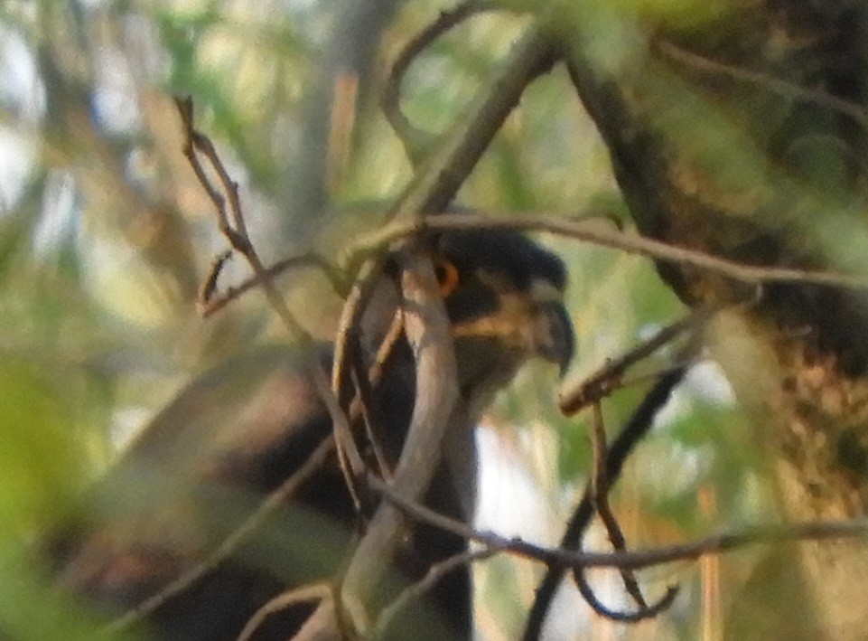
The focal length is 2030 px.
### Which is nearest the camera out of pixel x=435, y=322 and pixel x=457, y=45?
The nearer one is pixel x=435, y=322.

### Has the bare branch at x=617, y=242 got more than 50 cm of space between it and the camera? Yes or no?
Yes.

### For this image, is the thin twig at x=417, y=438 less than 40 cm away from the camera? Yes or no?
No.

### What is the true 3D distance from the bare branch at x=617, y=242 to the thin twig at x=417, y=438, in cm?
About 10.4 cm.

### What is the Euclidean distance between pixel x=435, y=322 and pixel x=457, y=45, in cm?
The distance is about 27.0 cm.

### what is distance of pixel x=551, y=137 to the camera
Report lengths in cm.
Approximately 101.0 cm.

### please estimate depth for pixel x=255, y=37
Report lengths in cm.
I'd say 102.4 cm.

